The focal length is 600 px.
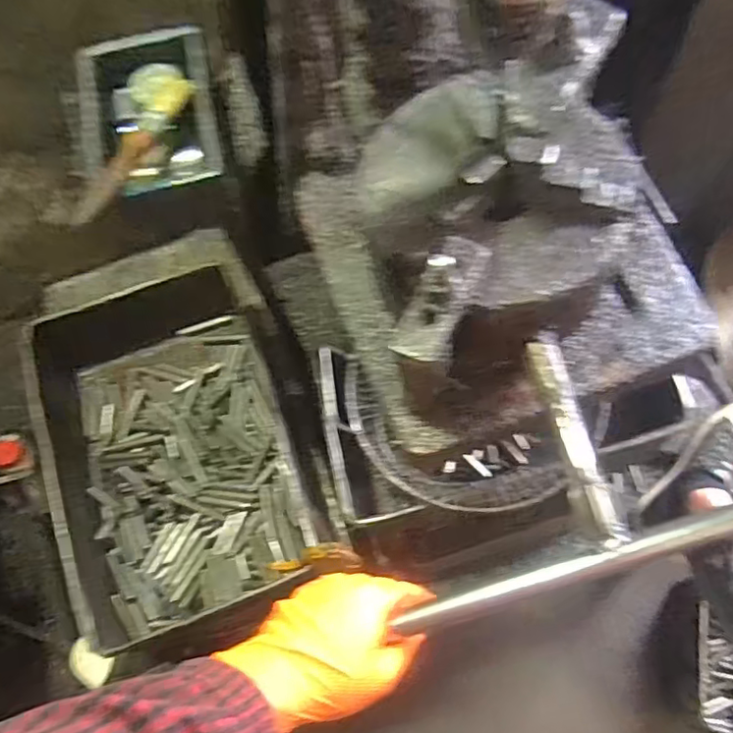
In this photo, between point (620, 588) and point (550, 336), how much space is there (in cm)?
97.2

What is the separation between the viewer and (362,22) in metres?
0.579

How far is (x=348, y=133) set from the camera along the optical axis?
589 millimetres

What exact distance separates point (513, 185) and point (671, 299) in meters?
0.167

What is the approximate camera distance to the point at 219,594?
2.415ft

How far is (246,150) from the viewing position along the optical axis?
22.92 inches

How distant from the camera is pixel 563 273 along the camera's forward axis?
0.417 meters

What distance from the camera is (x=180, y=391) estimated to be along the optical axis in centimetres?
91.6

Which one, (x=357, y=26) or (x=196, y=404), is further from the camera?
(x=196, y=404)

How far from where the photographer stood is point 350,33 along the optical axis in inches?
23.33

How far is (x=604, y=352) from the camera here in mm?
468

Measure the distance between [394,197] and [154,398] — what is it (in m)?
0.584

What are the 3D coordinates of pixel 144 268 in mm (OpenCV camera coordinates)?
(-333, -132, 1036)

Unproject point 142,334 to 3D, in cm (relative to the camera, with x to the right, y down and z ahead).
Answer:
(-36.1, -3.4, 108.8)

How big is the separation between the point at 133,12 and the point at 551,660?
1368 millimetres

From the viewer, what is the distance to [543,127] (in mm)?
467

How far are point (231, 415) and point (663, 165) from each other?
119.7cm

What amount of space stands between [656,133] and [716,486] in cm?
95.6

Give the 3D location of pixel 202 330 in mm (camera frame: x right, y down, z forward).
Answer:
(-238, -38, 978)
